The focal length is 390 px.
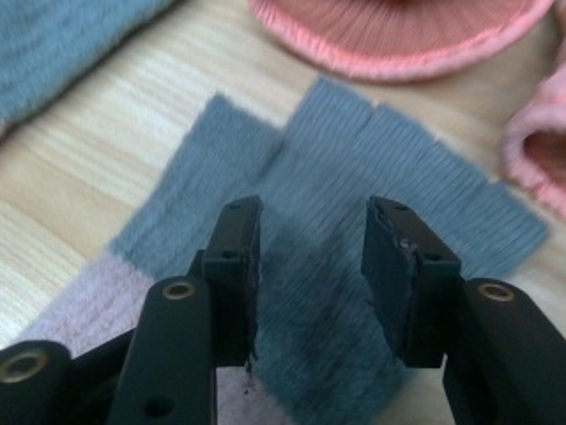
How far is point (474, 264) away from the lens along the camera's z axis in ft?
0.34

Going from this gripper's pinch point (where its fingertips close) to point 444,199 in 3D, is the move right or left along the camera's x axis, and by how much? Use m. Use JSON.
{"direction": "right", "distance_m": 0.039}

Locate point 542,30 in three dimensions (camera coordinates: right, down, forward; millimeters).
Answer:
(113, -79, 169)

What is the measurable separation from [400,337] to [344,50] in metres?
0.11

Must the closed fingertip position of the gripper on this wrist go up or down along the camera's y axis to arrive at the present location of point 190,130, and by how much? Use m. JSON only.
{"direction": "up", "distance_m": 0.038}

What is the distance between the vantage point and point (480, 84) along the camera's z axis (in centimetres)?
15.7

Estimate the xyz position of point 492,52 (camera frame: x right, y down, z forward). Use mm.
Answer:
(71, -54, 131)

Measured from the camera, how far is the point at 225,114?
148 mm

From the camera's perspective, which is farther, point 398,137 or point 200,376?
point 398,137

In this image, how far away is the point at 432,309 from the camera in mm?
69

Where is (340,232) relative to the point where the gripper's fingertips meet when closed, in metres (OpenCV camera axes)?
(0.009, -0.001, -0.008)

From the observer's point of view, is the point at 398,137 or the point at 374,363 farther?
the point at 398,137

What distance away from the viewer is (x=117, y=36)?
0.501 feet

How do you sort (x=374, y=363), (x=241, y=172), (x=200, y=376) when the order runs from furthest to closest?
(x=241, y=172) → (x=374, y=363) → (x=200, y=376)

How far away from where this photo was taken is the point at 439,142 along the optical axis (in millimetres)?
124

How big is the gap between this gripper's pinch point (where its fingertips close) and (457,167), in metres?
0.05

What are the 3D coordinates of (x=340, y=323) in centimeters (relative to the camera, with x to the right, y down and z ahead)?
(1.4, 2.7, 9.5)

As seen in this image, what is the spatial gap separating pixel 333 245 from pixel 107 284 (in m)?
0.07

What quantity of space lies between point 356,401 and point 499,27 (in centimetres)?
12.6

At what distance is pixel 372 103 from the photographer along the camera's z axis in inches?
5.55

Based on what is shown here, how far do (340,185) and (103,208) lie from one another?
0.08 meters

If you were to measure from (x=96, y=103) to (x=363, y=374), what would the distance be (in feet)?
0.45

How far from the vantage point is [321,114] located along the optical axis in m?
0.14

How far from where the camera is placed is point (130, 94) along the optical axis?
0.501ft

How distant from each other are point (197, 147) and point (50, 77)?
63 millimetres

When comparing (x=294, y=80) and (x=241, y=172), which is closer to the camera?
(x=241, y=172)

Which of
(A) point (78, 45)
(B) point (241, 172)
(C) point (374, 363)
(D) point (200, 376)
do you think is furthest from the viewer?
(A) point (78, 45)
